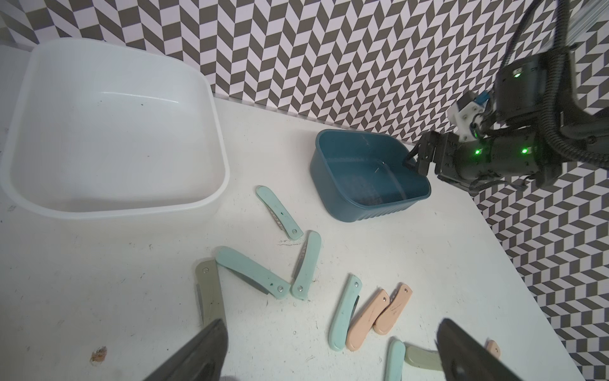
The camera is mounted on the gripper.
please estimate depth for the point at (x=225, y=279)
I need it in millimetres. 253
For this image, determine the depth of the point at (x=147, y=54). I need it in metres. 0.292
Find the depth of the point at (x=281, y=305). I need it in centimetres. 26.6
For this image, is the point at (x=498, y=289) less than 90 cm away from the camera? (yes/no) yes
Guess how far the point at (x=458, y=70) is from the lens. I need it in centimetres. 53.8
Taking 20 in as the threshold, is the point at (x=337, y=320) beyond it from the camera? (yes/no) no
